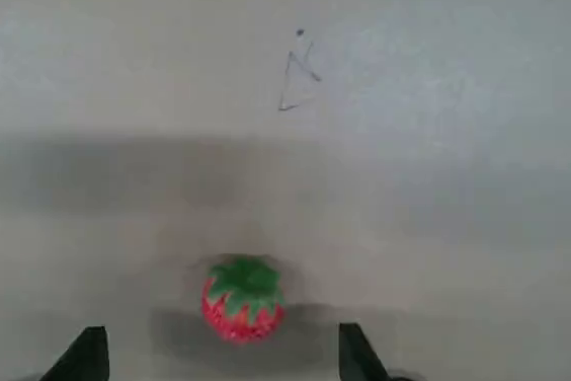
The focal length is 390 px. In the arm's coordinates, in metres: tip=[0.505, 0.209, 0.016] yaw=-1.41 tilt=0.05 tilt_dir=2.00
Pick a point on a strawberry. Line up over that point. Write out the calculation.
Strawberry: at (241, 295)
Spot straight below the gripper: (226, 327)
Gap right in the picture ≈ 0.007 m
Gap up in the picture ≈ 0.016 m
Picture right, in the arm's axes = (cos(yaw), sin(yaw)) = (cos(-1.41), sin(-1.41)) = (0.160, -0.987)
Picture up, in the arm's axes = (-sin(yaw), cos(yaw)) = (0.987, 0.160)
Move = gap right × picture right + gap up × picture up = 0.007 × (0.160, -0.987) + 0.016 × (0.987, 0.160) = (0.017, -0.004) m
New position = tip + move = (0.505, 0.209) + (0.017, -0.004) = (0.522, 0.205) m
Length of the move = √(0.017² + (-0.004)²) = 0.017 m
Lined up to begin with (within 0.02 m)? 0.017 < 0.02, so yes
